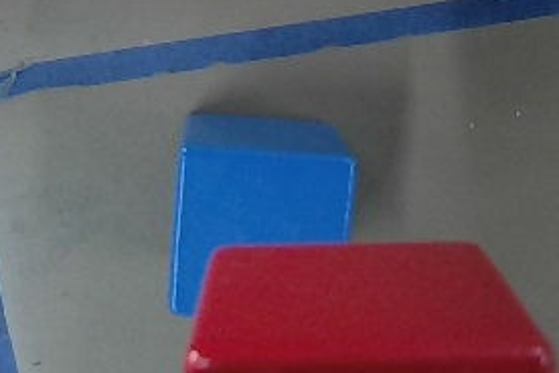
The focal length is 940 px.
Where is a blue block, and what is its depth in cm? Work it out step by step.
Location: (264, 181)
Endpoints: (176, 213), (349, 225)
Span in pixels = sqrt((349 - 176)^2 + (225 - 213)^2) = 173 px
Physical span ≈ 4.8 cm
Distance = focal length * physical span / span in pixels = 940 * 4.8 / 173 = 26.1 cm
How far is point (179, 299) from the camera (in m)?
0.263
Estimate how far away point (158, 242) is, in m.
0.311
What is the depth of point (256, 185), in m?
0.260
